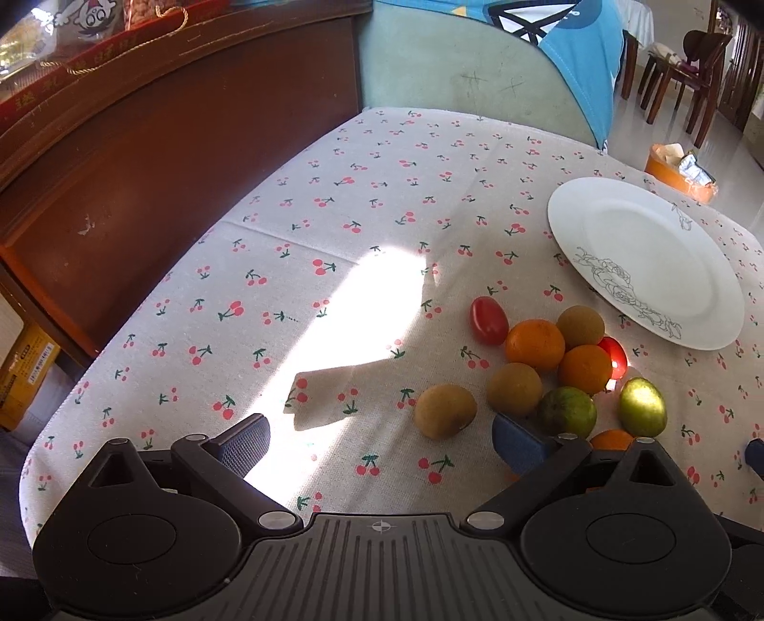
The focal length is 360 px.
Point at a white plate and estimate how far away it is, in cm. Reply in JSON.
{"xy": [643, 253], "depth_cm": 24.1}
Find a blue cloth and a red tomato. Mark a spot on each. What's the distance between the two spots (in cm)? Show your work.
Blue cloth: pixel (592, 61), depth ~ 25.6 cm
Red tomato: pixel (489, 322), depth ~ 19.3 cm
Offset across the image ~ 33.8 cm
Depth offset = 25.6 - 19.3 = 6.3 cm
Distance = sqrt(offset across the image**2 + depth offset**2) = sqrt(33.8**2 + 6.3**2) = 34.4 cm
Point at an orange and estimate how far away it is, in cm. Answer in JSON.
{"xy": [534, 343], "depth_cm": 17.2}
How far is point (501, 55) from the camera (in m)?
0.303
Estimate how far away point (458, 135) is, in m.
0.363
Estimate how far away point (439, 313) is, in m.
0.214
